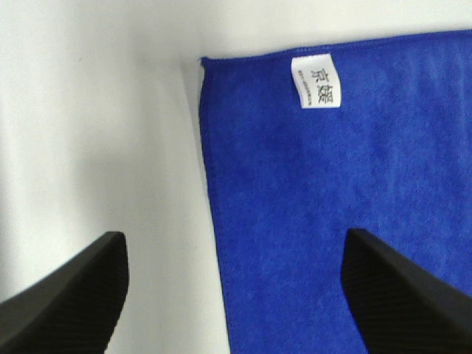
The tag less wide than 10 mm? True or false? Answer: False.
